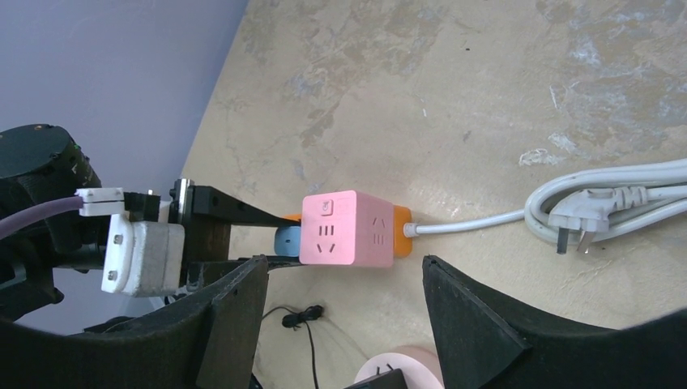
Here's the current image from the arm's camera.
Would pushing the white plug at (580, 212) toward the pink cube socket send it rightward in this image?
no
Swiping the white plug away from the gripper: left or right, from the camera's view?
right
To focus on the white plug instead of the blue block at (287, 237), should a photographer set the lens farther or nearer?
nearer
